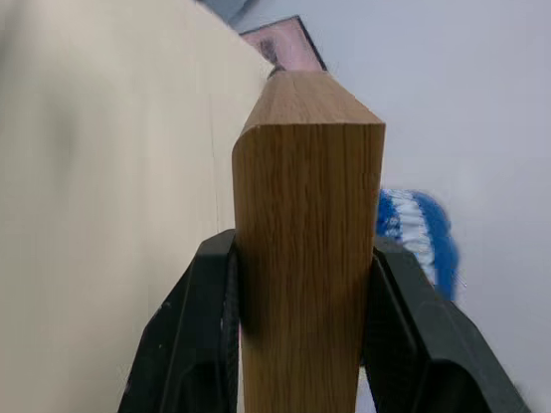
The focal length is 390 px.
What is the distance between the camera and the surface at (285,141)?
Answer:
Somewhere near 7.1 cm.
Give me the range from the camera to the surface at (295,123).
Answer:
7.0 cm.
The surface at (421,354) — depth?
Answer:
Looks like 6.2 cm.
